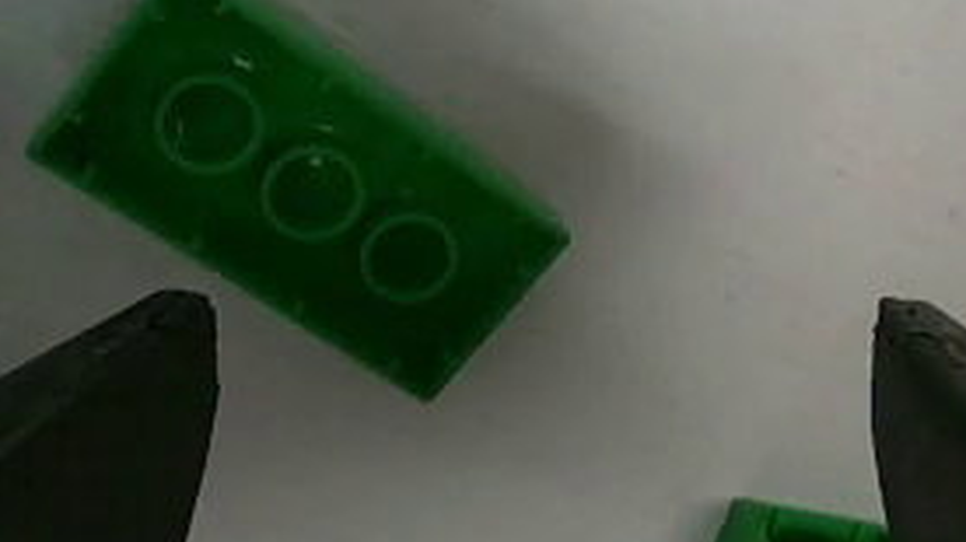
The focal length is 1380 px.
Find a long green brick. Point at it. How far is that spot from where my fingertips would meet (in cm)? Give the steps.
Where the fingertips would meet: at (536, 328), depth ~ 14.9 cm
Long green brick: at (218, 124), depth ~ 17.4 cm
Ahead = object depth - fingertip depth = 17.4 - 14.9 = 2.5 cm
Right of the fingertips ~ -4.1 cm
Down from the fingertips ~ -2.3 cm
Straight-line distance = sqrt(ahead**2 + right**2 + down**2) = sqrt(2.5**2 + (-4.1)**2 + (-2.3)**2) = 5.3 cm
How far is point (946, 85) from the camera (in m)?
0.21
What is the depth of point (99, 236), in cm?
18.6
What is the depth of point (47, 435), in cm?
10.5
